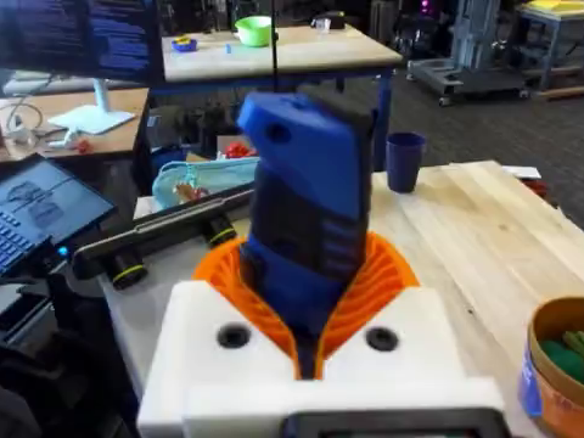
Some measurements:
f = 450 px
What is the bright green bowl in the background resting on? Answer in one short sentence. The green bowl is resting on a wooden-topped table.
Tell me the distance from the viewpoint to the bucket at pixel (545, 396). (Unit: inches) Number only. 17.1
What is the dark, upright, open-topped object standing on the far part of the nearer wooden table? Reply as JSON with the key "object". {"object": "cup"}
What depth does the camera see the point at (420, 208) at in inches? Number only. 33.5
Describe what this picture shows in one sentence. A gripper with orange fingers holds a blurry dark blue object in a workshop-like room with wooden-topped tables, screens and containers.
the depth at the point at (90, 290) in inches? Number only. 10.4
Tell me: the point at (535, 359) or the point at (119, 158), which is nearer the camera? point at (535, 359)
